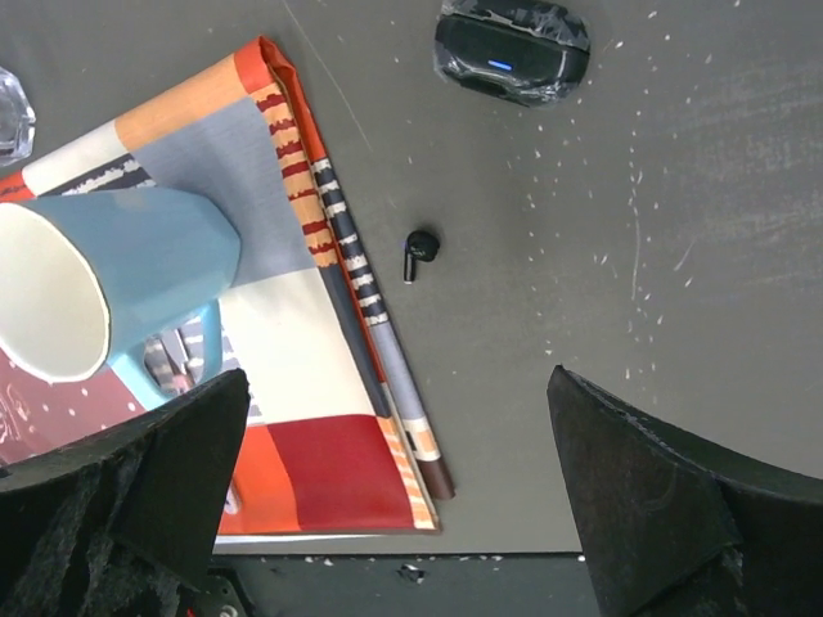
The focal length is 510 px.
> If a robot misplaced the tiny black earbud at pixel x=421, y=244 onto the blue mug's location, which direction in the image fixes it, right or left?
right
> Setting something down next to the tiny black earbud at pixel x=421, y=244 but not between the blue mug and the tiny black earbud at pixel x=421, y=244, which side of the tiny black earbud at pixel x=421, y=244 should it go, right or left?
right
